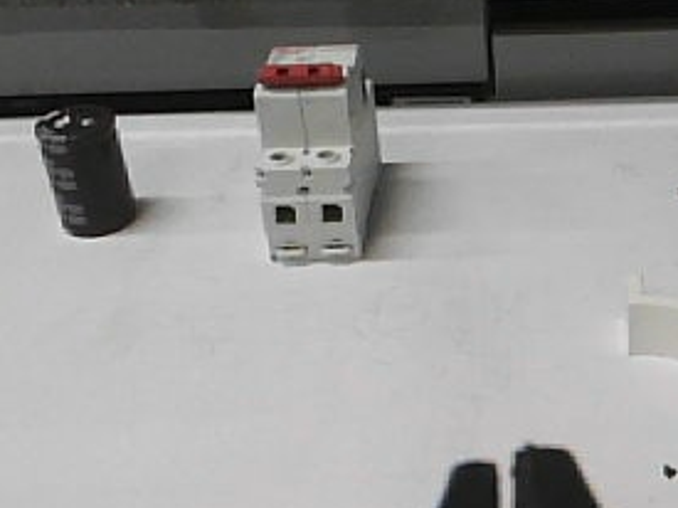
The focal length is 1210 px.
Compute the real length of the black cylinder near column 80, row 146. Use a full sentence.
The longest visible dimension of the black cylinder near column 80, row 146 is 0.052 m.
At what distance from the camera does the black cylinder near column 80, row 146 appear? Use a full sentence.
In camera coordinates, the black cylinder near column 80, row 146 has a depth of 0.476 m.
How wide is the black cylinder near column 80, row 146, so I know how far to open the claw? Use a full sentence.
The black cylinder near column 80, row 146 is roughly 0.029 m across.
